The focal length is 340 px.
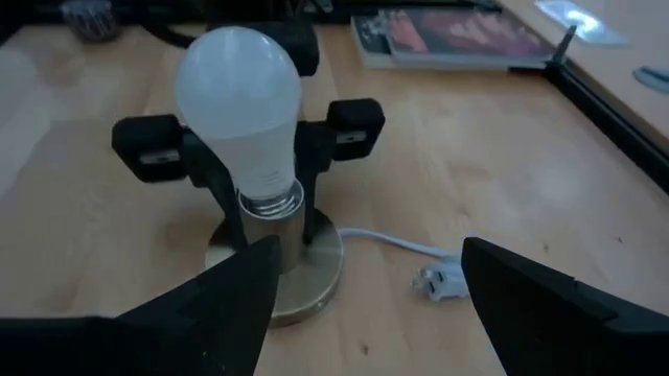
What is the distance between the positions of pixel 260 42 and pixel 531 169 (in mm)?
308

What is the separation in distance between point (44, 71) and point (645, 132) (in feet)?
2.259

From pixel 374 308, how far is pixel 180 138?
6.78 inches

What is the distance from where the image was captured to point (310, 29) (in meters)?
0.214

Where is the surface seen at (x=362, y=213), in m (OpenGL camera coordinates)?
(0.023, -0.020, -0.289)

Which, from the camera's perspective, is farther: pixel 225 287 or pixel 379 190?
pixel 379 190

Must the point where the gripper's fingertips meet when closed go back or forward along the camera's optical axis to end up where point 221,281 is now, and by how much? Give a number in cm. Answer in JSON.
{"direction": "back", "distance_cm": 3.6}

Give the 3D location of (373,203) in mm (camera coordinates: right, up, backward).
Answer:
(33, -12, -297)

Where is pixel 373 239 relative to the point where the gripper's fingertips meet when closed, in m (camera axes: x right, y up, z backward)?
(0.020, -0.021, -0.162)

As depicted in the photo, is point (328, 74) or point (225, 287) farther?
point (328, 74)

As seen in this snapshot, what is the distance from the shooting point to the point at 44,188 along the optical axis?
0.282m

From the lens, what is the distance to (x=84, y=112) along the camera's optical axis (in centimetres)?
35.3

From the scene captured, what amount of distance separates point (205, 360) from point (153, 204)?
252 millimetres

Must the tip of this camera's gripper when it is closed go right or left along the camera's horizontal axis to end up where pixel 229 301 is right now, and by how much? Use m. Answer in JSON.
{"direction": "left", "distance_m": 0.033}

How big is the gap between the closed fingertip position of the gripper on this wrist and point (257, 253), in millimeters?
36

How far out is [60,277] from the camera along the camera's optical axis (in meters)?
0.231

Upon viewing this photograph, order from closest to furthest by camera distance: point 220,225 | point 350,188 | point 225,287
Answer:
1. point 225,287
2. point 220,225
3. point 350,188

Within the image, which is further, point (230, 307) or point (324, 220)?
point (324, 220)

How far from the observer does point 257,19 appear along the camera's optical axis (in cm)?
25.1

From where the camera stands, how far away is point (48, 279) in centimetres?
22.9

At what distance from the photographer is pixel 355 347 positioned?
0.213 m

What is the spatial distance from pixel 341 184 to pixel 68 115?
294 mm

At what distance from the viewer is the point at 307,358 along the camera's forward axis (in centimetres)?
20.6

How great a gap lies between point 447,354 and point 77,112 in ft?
1.352

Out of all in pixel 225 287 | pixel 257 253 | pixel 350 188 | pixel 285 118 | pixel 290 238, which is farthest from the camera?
pixel 350 188

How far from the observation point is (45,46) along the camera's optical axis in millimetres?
435

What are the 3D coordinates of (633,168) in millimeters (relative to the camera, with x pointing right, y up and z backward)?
(313, 22, -353)
